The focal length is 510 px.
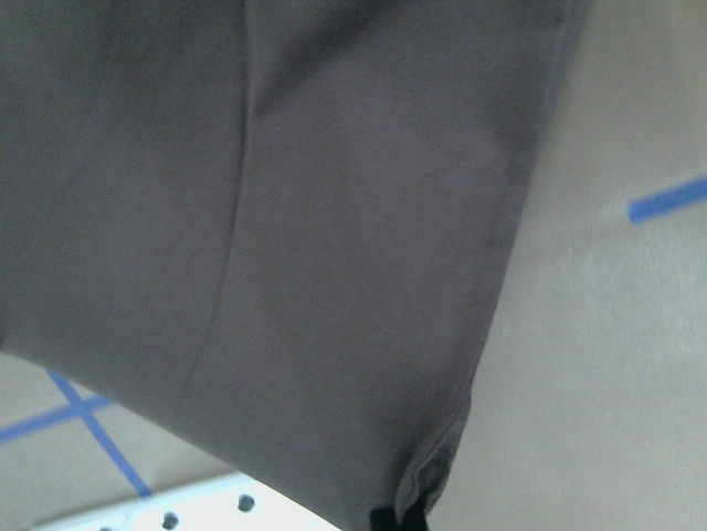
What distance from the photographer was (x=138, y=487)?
34.7 centimetres

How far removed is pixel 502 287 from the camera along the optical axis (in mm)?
239

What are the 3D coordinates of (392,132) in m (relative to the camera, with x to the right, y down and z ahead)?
(0.017, -0.059, 0.227)

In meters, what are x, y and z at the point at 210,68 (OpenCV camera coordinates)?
(-0.066, -0.090, 0.235)

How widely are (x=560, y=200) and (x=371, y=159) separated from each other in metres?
0.086

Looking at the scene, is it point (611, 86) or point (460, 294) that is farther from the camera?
point (460, 294)

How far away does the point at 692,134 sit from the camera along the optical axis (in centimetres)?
20.8

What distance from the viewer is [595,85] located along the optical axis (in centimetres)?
20.8

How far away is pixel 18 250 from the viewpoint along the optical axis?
0.910 feet

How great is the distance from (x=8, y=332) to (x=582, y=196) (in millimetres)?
316

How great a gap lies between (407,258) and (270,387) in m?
0.101

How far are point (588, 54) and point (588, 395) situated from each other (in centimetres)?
16.5

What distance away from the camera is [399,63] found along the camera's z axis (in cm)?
22.0

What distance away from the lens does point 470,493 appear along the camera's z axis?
0.992ft

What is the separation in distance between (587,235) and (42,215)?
273 mm

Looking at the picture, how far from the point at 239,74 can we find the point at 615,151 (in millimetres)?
168

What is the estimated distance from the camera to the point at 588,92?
0.209 meters

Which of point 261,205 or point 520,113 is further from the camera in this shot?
point 261,205

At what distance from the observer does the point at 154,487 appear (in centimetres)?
34.4

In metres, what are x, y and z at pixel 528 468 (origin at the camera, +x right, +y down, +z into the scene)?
(0.098, 0.115, 0.288)
